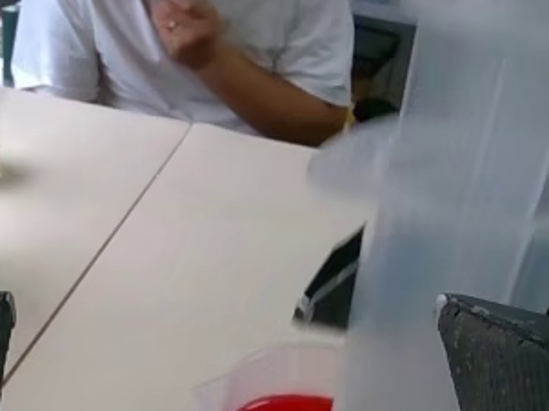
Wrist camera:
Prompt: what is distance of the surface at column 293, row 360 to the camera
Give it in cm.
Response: 30.4 cm

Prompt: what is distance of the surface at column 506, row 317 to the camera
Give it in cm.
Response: 9.2 cm

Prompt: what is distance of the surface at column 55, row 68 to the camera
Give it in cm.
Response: 102.7 cm

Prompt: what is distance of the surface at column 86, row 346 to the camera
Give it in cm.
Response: 43.7 cm

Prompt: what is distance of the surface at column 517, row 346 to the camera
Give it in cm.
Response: 8.6 cm

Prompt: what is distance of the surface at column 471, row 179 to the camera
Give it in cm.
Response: 13.3 cm

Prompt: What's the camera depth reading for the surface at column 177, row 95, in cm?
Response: 104.8 cm

